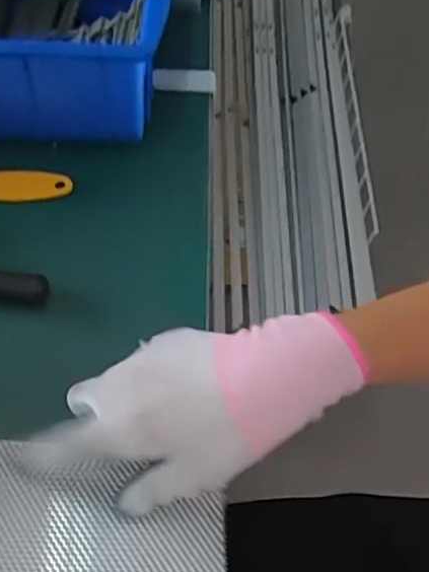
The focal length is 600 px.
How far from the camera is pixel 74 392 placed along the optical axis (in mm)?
329

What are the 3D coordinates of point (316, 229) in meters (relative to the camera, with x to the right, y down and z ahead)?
(0.115, -0.059, 0.737)

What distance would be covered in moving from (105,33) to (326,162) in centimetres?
32.9

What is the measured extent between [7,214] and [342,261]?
0.406 m

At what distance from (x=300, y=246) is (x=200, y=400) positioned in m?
0.454

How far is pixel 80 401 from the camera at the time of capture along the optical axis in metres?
0.321

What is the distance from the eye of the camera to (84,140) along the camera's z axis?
0.493 m

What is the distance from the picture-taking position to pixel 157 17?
46.8cm

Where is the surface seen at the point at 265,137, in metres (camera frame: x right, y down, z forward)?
(0.059, -0.180, 0.812)

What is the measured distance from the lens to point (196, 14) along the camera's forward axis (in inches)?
24.18

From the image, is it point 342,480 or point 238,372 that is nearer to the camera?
point 238,372

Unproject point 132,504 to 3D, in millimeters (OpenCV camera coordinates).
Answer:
(-45, 120, 311)

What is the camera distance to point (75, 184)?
478 mm

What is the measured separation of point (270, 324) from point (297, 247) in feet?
1.358

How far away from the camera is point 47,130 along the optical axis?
484 mm

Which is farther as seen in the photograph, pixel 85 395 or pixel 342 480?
pixel 342 480

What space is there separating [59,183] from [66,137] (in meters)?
0.043

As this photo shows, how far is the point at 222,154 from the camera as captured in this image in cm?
76.7

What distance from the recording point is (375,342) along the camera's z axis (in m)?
0.355

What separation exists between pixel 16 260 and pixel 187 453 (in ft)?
0.669
